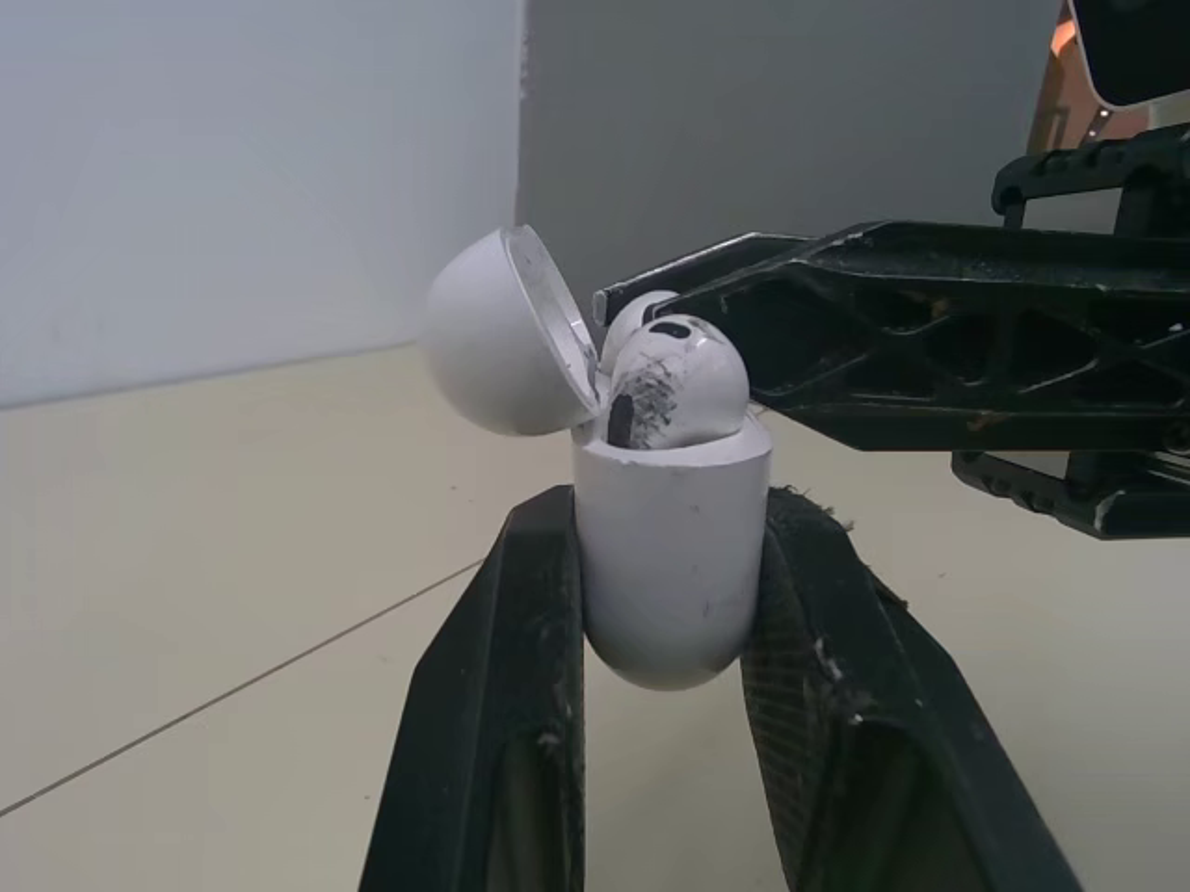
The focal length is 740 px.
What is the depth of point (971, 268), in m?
0.079
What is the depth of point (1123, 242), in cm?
8.3
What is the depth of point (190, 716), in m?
0.237
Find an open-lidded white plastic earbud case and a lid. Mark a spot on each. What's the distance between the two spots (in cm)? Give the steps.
Open-lidded white plastic earbud case: pixel (672, 519), depth ~ 6.8 cm
Lid: pixel (506, 339), depth ~ 6.8 cm
Difference across the image ~ 2.3 cm
Depth difference = 6.8 - 6.8 = 0.0 cm
Straight-line distance = sqrt(difference across the image**2 + depth difference**2) = sqrt(2.3**2 + 0.0**2) = 2.3 cm
